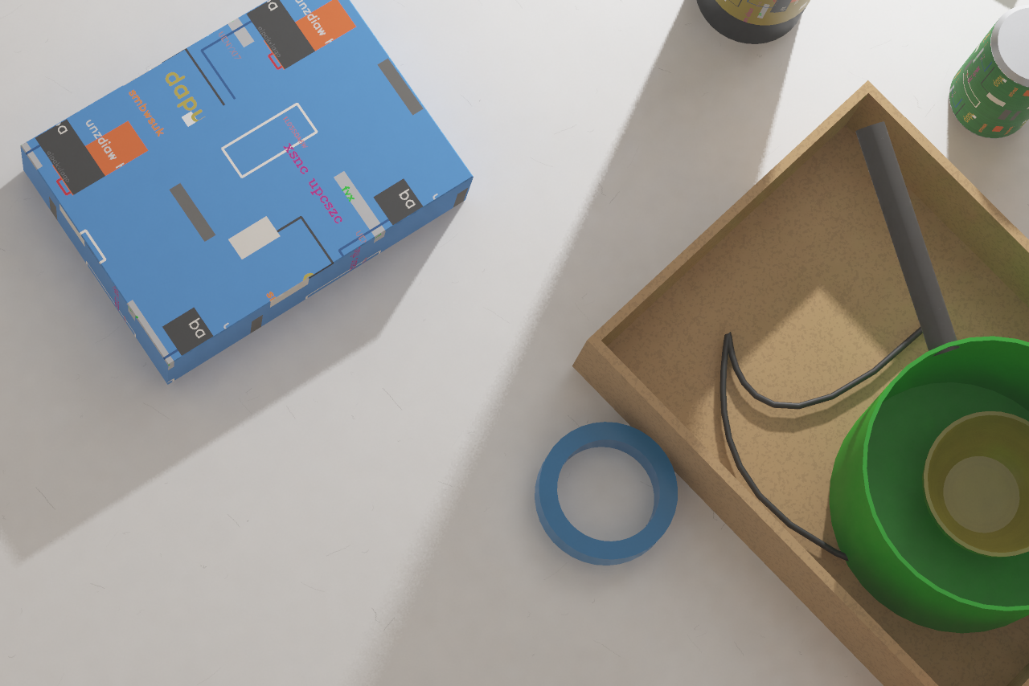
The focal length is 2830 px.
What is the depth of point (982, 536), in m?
2.105
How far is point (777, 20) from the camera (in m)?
2.156
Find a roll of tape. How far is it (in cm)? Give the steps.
Location: (635, 449)
Endpoints: (558, 545), (653, 440)
Span in pixels = sqrt((653 - 558)**2 + (545 - 440)**2) = 142 px
Real span ~ 10.7 cm
Distance = focal length * real span / span in pixels = 2830 * 10.7 / 142 = 213.2 cm
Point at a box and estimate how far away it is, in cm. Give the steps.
Location: (244, 176)
Endpoints: (89, 268), (401, 74)
Span in pixels = sqrt((401 - 89)**2 + (268 - 74)**2) = 367 px
Real span ~ 27.0 cm
Distance = focal length * real span / span in pixels = 2830 * 27.0 / 367 = 208.2 cm
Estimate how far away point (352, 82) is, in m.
2.090
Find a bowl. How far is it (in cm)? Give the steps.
Location: (981, 483)
Endpoints: (975, 413), (975, 553)
Span in pixels = 553 - 413 = 140 px
Real span ~ 10.4 cm
Distance = focal length * real span / span in pixels = 2830 * 10.4 / 140 = 210.2 cm
